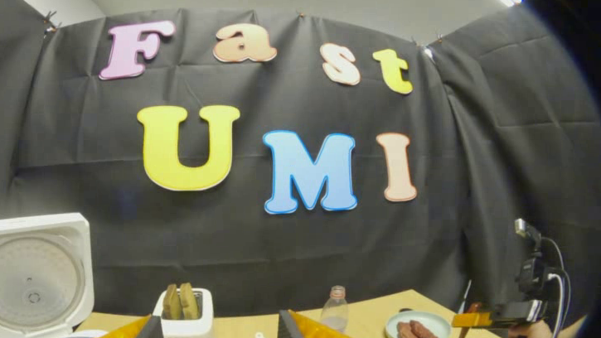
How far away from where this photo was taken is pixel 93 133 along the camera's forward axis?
0.699m

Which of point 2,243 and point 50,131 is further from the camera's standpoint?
point 50,131

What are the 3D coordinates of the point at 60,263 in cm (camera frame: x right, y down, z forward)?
(-39.0, 17.3, 27.4)

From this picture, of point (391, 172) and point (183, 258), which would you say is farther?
point (391, 172)

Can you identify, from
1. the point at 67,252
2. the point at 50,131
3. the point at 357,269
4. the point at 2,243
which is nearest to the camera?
the point at 2,243

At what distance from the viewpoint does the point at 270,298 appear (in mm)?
860

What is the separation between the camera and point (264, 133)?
3.064ft

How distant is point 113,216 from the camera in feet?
2.267

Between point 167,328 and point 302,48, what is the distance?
1.194 m

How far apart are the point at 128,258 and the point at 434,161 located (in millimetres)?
1367

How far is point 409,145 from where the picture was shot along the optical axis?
1.133 m

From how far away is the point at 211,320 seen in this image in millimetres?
440

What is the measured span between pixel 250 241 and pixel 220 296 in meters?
0.256

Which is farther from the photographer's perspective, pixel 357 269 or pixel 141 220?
pixel 357 269

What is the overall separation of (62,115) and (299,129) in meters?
0.895

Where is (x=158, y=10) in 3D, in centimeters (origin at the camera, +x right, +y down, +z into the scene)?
(-53.6, -85.3, 86.8)

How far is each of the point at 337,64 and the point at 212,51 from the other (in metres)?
0.531

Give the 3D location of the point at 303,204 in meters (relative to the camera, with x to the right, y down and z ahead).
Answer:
(0.014, 0.142, 0.948)

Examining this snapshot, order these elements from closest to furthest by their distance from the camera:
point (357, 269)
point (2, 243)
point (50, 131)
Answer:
point (2, 243), point (50, 131), point (357, 269)

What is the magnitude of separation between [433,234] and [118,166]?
1377 mm

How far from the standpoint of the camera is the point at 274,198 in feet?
2.998

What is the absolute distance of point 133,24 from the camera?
80.8 cm

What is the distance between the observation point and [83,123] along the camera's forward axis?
68.7cm
